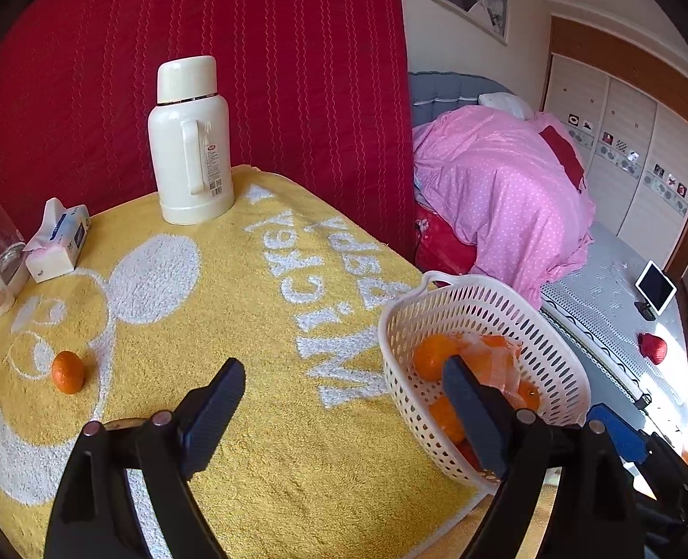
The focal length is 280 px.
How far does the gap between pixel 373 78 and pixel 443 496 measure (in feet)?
3.725

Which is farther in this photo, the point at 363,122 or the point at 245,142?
the point at 363,122

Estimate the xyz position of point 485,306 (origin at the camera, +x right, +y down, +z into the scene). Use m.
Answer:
(0.136, 0.026, 0.244)

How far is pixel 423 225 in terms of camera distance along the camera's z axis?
122.4 centimetres

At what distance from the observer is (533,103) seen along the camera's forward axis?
222.0 cm

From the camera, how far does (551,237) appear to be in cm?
77.8

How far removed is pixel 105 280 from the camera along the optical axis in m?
0.257

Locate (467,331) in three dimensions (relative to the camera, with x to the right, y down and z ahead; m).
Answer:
(0.121, 0.051, 0.253)

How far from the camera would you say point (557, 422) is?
0.155 metres

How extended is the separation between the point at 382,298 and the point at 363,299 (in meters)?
0.020

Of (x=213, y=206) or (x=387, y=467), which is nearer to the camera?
(x=387, y=467)

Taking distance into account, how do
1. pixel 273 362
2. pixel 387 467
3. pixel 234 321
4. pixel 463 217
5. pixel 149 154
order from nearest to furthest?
pixel 387 467 < pixel 273 362 < pixel 234 321 < pixel 149 154 < pixel 463 217

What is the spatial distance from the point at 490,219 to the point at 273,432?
100.7 centimetres

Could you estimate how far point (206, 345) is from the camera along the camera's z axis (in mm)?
224

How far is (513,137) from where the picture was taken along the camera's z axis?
984mm

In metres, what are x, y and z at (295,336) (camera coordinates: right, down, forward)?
(-0.043, 0.052, 0.246)

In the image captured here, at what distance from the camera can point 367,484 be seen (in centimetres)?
15.5

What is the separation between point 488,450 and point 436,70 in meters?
1.782

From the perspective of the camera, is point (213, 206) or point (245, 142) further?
point (245, 142)

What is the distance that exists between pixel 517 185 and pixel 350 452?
1006 mm

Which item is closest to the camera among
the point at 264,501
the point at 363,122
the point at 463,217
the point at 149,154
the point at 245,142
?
the point at 264,501

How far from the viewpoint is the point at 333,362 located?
0.229 m

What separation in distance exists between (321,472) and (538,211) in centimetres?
100.2
